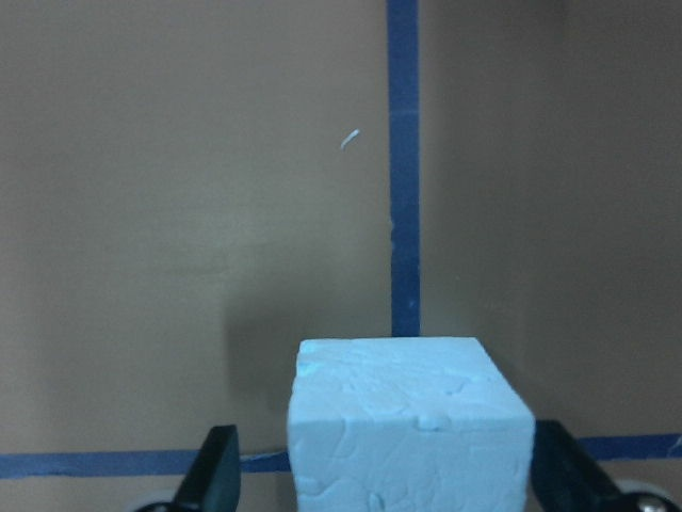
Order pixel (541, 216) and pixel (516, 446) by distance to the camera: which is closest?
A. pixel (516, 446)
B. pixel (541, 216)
A
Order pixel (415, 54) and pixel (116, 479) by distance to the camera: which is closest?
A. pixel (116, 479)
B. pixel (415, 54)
B
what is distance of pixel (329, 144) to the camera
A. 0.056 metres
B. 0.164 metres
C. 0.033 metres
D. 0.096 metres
B
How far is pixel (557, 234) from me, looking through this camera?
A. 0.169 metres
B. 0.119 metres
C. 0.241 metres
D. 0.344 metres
A
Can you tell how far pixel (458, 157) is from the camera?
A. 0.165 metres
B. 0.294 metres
A
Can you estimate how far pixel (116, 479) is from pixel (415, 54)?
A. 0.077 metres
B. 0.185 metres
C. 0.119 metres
B
